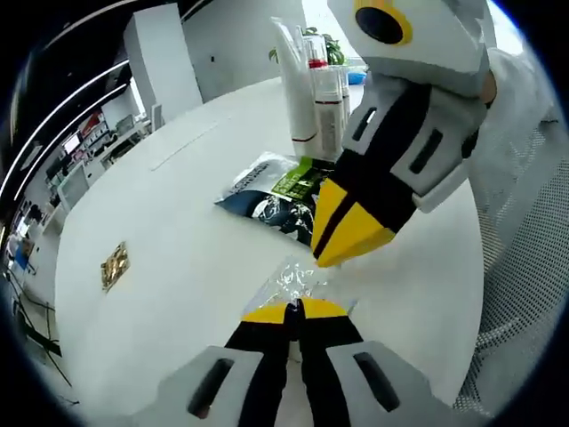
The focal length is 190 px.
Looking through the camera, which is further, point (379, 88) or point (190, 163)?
point (190, 163)

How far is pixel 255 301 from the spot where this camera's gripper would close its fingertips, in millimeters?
27

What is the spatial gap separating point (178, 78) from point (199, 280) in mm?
3010

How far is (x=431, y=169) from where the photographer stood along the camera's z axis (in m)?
0.064

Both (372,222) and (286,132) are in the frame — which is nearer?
(372,222)

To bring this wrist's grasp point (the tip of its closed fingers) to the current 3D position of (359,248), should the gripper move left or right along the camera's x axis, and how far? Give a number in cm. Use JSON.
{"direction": "right", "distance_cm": 4.0}

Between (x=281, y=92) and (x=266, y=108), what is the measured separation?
9.77 inches

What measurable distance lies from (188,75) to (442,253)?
10.503 feet

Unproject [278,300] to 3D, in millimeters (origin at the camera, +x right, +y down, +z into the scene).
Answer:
(-7, 64, 127)

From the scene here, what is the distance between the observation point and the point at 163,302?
0.132 meters

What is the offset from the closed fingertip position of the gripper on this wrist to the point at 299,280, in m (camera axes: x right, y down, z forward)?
(0.011, 0.000, 0.011)

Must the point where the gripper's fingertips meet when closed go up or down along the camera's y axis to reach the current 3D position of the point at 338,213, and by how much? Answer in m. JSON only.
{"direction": "up", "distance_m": 0.051}

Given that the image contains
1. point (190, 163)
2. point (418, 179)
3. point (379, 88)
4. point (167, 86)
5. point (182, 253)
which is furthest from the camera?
point (167, 86)

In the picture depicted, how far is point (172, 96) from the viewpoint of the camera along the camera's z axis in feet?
6.259

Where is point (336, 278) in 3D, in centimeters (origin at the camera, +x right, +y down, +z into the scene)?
(3.6, 4.9, 13.2)

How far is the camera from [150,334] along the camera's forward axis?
0.109 m

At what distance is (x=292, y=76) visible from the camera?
0.528 feet

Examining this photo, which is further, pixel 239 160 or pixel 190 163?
pixel 190 163

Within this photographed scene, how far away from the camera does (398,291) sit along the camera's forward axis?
0.373ft

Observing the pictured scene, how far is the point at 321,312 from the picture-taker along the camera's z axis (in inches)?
3.21

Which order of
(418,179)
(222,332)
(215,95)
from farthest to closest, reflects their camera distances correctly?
(215,95) > (222,332) > (418,179)

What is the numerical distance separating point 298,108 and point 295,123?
0.021m

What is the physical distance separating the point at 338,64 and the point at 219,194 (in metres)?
1.003

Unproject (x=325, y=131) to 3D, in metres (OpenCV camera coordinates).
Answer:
(0.044, -0.094, 0.200)

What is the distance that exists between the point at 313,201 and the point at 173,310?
169 mm

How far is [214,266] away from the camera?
0.509ft

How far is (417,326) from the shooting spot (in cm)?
9.1
